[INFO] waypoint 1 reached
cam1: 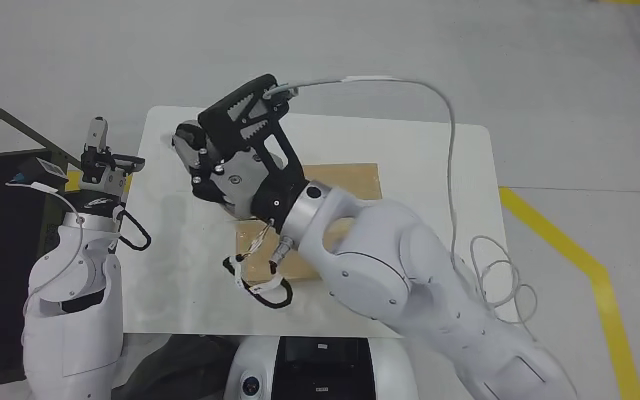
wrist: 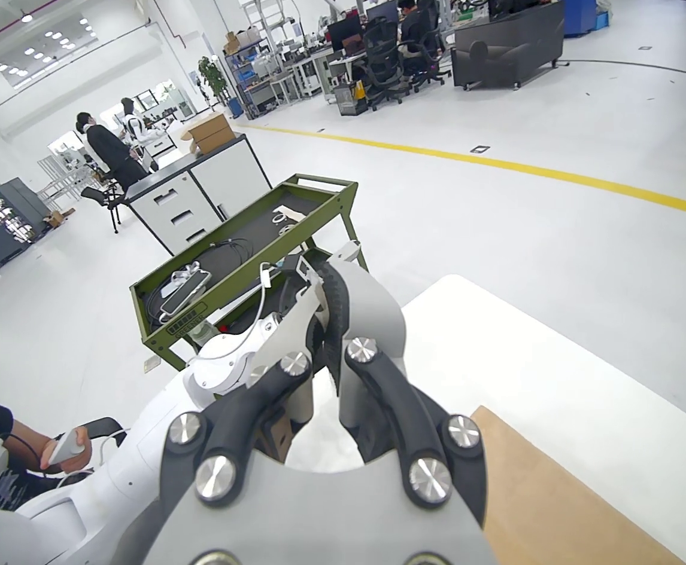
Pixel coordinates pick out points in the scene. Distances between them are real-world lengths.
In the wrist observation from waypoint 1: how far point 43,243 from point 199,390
They're about 22.3 feet apart.
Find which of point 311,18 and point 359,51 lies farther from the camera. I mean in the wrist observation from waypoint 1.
My answer is point 311,18.
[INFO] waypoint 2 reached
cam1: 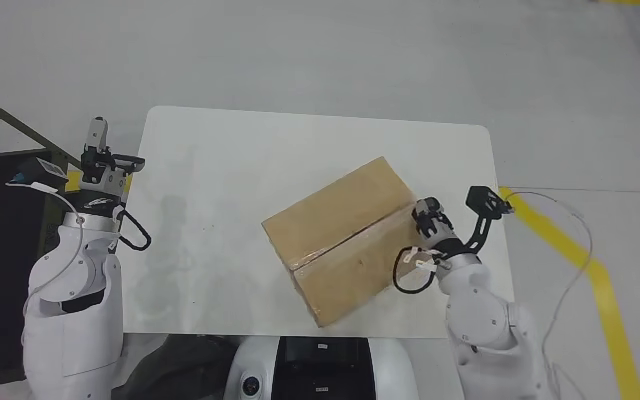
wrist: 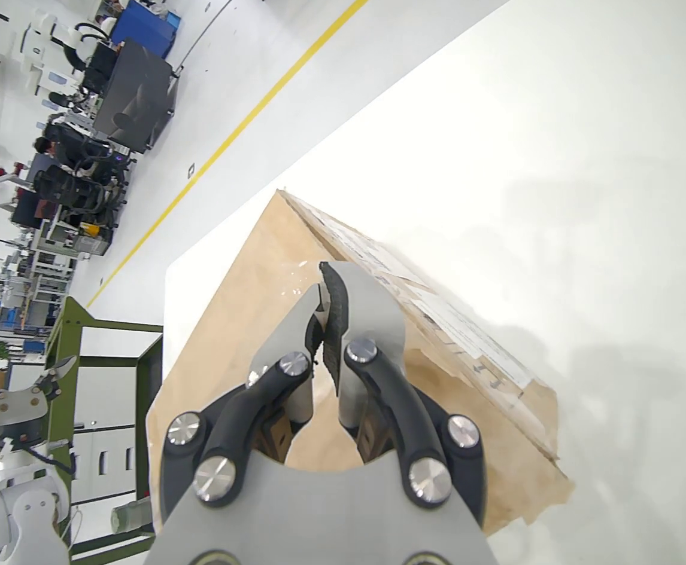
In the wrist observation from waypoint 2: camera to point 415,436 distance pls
Point 415,436 sits about 0.2 feet away.
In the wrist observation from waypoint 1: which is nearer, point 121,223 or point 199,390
It's point 199,390.
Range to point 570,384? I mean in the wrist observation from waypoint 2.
0.7 feet or so.
